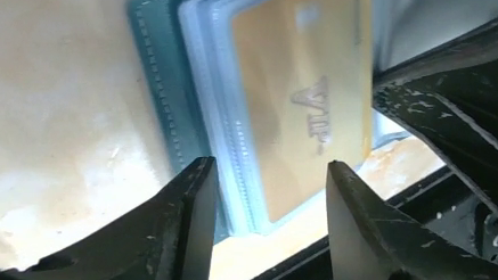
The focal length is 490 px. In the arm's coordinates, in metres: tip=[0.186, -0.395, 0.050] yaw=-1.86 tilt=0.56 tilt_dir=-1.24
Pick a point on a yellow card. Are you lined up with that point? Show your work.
Yellow card: pixel (301, 33)
Spot straight below the gripper: (247, 149)
Gap right in the image ≈ 0.020 m
Gap up in the image ≈ 0.036 m
Image right, in the arm's axes = (cos(yaw), sin(yaw)) = (cos(-1.86), sin(-1.86)) = (-0.285, -0.958)
Image up, in the arm's axes = (-sin(yaw), cos(yaw)) = (0.958, -0.285)
Move = gap right · image right + gap up · image up = 0.020 · (-0.285, -0.958) + 0.036 · (0.958, -0.285) = (0.029, -0.029) m
New position = tip + move = (0.186, -0.395) + (0.029, -0.029) = (0.215, -0.424) m
Distance to move = √(0.029² + (-0.029)²) = 0.041 m
Lined up (within 0.02 m)? 0.041 ≥ 0.02, so no
